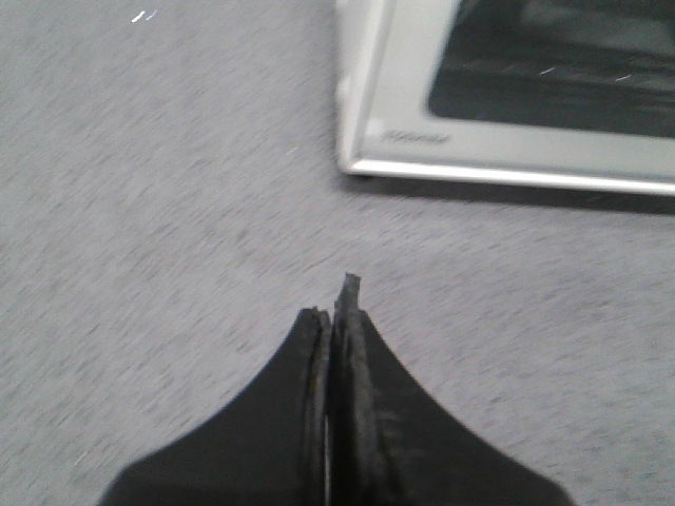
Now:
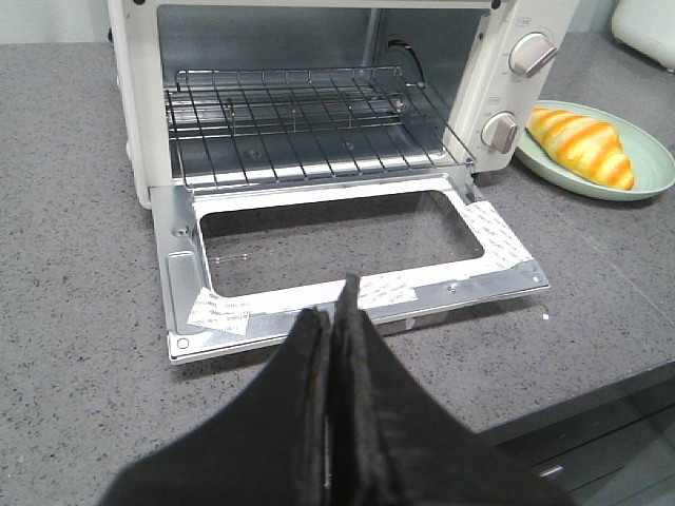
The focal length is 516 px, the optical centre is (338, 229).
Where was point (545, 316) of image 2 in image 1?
out of view
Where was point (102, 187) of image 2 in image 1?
[291, 130]
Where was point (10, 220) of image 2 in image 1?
[190, 152]
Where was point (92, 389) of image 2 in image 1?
hidden
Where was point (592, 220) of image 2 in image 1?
out of view
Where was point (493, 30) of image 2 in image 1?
out of view
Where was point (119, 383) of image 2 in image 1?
hidden
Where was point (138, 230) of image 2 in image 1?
[325, 192]
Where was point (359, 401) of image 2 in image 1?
on the gripper
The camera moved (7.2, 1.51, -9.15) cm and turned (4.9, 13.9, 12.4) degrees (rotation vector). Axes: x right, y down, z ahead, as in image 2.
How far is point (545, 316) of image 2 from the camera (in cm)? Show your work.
Match in image 1: out of view, so can't triangulate
Depth ≈ 42.4 cm
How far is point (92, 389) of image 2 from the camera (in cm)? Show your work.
Match in image 1: hidden, so can't triangulate
Depth ≈ 32.6 cm
